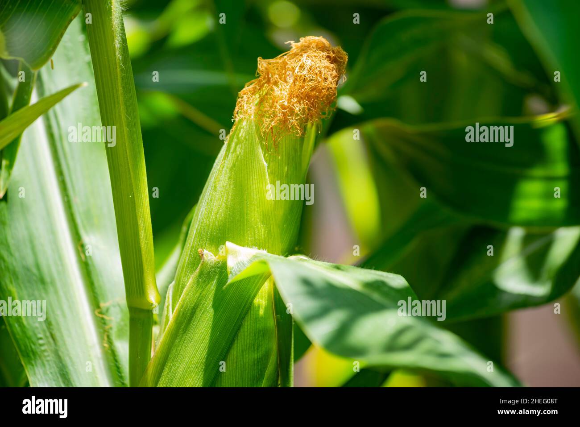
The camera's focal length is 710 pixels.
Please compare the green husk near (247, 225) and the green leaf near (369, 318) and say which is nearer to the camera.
green leaf
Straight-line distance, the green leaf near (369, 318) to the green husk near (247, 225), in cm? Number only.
10.7
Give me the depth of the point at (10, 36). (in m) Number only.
0.430
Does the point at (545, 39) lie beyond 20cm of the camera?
Yep
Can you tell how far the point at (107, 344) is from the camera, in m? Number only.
0.489
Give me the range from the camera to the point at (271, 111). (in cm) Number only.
44.2
